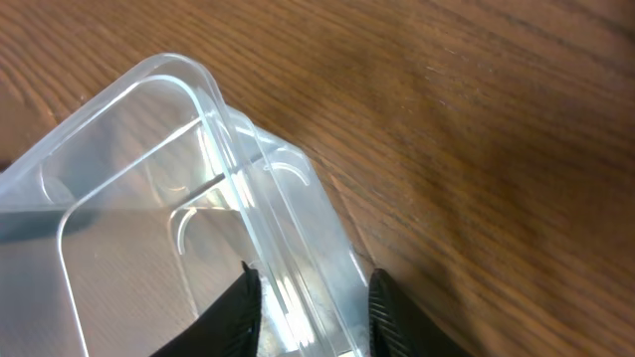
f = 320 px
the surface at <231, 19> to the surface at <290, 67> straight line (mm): 57
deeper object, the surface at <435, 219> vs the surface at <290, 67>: surface at <290, 67>
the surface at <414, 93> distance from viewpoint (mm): 169
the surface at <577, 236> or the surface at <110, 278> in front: surface at <577, 236>
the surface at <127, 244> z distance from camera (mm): 227
